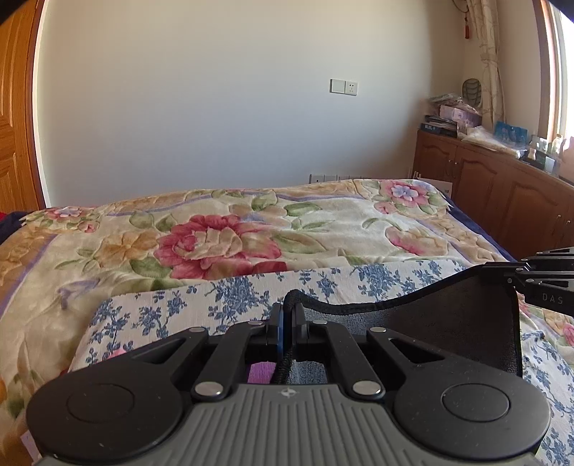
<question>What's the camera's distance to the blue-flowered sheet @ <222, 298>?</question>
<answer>That's 37 cm.</answer>
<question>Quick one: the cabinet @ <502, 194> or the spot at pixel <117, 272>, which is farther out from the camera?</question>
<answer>Probably the cabinet @ <502, 194>.</answer>
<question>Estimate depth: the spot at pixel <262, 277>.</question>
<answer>The camera is 41 cm from the spot at pixel <262, 277>.</answer>
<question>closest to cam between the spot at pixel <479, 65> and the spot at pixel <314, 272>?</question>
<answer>The spot at pixel <314, 272> is the nearer one.</answer>
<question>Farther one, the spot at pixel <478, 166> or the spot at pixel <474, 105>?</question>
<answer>The spot at pixel <474, 105> is the more distant one.</answer>
